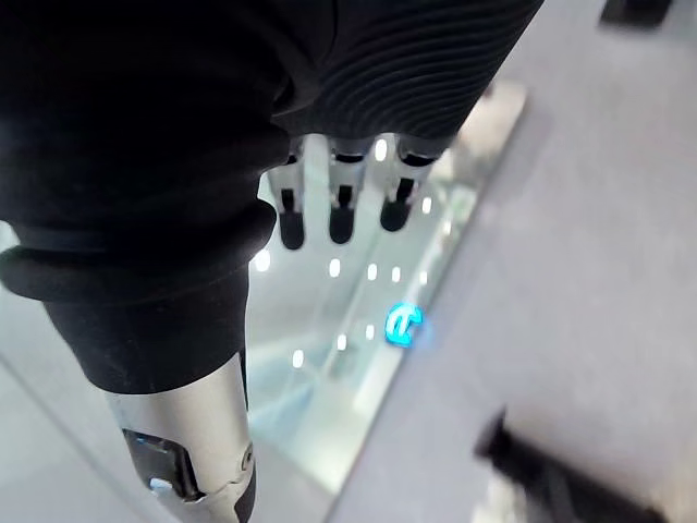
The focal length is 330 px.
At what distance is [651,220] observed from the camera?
1.123 ft

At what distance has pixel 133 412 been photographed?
7.1cm

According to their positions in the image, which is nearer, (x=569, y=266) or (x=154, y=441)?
(x=154, y=441)

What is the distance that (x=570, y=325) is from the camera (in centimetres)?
37.7

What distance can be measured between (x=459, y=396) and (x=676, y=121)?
1.253 ft

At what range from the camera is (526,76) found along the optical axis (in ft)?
1.342

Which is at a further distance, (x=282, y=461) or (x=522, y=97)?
(x=282, y=461)

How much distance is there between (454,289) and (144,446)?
41.5 centimetres

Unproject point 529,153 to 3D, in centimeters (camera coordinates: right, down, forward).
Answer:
(23.1, -14.6, 40.3)

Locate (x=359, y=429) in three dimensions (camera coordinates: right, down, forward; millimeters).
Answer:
(32, 237, 502)

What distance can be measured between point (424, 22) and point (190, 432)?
100 millimetres

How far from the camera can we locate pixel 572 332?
1.231 feet

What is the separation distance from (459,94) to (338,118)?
3.2cm

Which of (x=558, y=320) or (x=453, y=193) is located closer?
(x=558, y=320)

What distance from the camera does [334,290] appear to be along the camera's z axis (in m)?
0.526

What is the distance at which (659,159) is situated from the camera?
339mm

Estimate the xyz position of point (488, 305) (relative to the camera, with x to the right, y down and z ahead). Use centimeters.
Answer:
(18.9, 4.1, 42.1)

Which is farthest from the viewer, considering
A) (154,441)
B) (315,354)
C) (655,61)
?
(315,354)

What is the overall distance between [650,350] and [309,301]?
42.7cm

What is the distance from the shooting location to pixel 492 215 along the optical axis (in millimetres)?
421

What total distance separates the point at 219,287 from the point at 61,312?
2.8 centimetres

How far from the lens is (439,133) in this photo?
0.099m

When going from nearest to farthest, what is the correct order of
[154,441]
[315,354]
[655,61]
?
[154,441] → [655,61] → [315,354]
